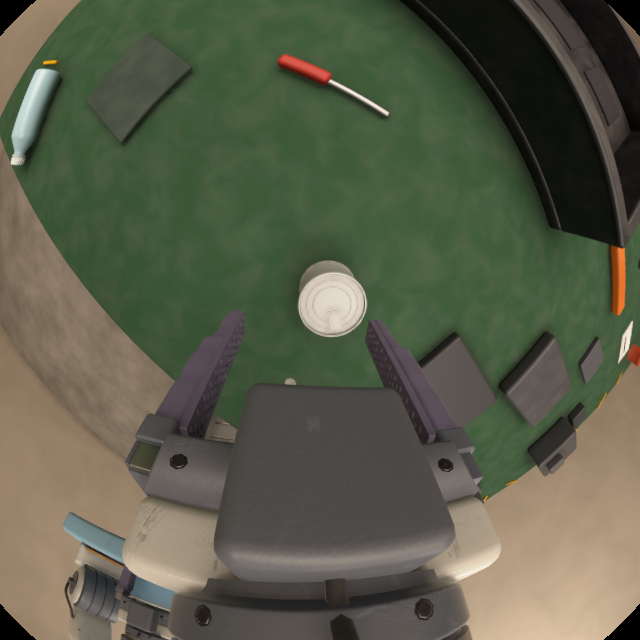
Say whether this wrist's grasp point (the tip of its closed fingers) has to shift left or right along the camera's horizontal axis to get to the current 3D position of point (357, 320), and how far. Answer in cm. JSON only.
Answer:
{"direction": "right", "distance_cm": 5.1}

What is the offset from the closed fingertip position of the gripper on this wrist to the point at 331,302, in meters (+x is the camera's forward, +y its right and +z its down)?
(0.107, 0.021, -0.023)

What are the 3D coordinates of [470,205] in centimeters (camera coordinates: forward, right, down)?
(29.1, 20.9, -15.9)

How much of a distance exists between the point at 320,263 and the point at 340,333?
0.293ft

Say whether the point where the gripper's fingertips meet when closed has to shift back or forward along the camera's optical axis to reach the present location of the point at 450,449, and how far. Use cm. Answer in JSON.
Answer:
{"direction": "back", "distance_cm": 10.9}

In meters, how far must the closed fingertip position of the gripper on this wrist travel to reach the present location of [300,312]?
0.107

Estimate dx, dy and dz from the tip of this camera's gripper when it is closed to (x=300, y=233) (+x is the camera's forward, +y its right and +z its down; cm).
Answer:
(13.3, -1.5, -11.0)

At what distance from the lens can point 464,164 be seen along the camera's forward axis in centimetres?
26.7

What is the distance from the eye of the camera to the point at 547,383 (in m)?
0.401

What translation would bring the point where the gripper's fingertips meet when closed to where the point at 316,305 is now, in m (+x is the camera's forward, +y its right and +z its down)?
(0.107, 0.005, -0.020)

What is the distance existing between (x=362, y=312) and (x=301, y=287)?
2.89 inches

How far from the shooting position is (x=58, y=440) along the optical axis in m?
1.127

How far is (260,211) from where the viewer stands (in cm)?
28.7

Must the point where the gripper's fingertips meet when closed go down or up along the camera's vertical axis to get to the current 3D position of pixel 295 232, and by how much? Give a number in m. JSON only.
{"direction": "up", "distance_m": 0.111}

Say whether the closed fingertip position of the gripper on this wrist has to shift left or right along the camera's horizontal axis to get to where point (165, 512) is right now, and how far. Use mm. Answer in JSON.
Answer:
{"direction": "left", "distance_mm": 23}

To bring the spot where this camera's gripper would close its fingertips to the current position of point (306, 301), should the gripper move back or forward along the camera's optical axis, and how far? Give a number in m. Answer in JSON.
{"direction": "forward", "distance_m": 0.104}

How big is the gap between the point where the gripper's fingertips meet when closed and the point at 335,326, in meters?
0.119

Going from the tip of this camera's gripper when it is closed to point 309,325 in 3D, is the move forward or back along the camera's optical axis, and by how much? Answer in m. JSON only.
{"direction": "forward", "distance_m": 0.116}

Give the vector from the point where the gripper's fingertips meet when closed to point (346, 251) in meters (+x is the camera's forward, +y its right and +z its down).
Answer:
(0.145, 0.042, -0.090)

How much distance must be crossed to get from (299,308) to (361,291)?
68 millimetres
